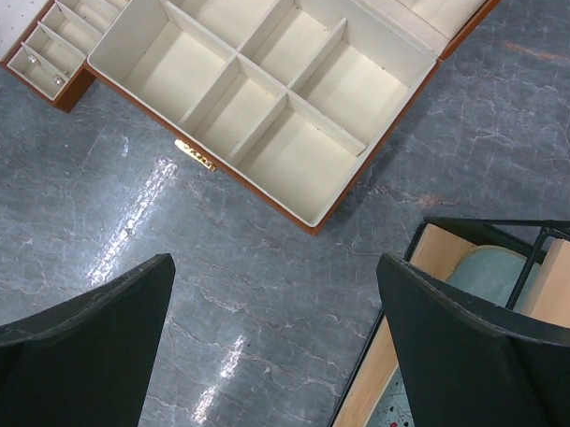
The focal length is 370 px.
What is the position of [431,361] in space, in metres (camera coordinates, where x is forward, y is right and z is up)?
(0.101, 0.040, -0.041)

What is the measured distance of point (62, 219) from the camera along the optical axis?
33.9 cm

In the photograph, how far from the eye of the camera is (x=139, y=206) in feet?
1.12

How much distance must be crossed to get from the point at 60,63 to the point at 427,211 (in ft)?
1.22

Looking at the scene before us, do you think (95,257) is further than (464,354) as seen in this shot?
Yes

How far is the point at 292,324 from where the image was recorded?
341mm

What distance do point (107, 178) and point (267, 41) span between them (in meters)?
0.20

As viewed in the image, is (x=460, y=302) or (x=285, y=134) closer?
(x=460, y=302)

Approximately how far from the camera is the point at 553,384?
5.7 cm

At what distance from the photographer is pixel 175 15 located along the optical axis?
31.6 centimetres

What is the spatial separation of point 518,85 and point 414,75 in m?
0.11

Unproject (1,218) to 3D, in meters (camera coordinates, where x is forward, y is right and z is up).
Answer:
(0.338, -0.268, -0.004)

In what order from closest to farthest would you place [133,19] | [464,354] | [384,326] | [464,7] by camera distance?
[464,354] < [464,7] < [133,19] < [384,326]

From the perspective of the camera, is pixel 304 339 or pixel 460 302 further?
pixel 304 339

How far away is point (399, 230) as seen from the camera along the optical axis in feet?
1.13

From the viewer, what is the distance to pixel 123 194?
34.0 cm

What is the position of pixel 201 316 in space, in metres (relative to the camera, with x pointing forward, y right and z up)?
(0.340, -0.078, -0.096)

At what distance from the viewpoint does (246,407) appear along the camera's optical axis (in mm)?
339

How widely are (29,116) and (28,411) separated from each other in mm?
361

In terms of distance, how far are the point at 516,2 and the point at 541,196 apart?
0.19 meters

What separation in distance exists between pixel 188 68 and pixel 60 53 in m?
0.12

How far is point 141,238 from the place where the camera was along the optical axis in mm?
340

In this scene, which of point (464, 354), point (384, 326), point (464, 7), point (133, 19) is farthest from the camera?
point (384, 326)
